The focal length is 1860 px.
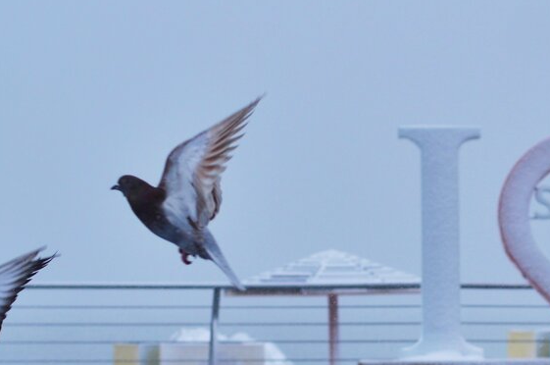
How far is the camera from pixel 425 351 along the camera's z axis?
1832 cm

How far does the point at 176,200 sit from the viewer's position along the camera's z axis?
9.30 ft

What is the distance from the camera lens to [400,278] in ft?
67.4

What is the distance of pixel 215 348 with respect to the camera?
19711 millimetres

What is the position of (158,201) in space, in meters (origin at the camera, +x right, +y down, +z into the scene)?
(-0.18, 0.03, 2.85)

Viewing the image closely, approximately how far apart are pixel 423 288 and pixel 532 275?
111cm

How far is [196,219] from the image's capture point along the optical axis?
2766 millimetres

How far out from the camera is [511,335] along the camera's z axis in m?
29.3

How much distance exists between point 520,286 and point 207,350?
11.5ft

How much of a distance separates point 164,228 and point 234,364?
62.6 ft

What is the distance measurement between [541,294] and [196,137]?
15.6 meters

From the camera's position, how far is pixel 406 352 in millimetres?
18369

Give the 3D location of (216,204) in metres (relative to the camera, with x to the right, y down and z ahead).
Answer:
(-0.09, 0.03, 2.76)

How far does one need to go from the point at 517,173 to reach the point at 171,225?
1520cm

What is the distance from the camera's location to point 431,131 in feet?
58.9

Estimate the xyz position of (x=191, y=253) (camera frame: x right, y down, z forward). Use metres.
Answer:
(-0.12, 0.11, 2.78)

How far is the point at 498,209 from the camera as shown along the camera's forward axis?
1789cm
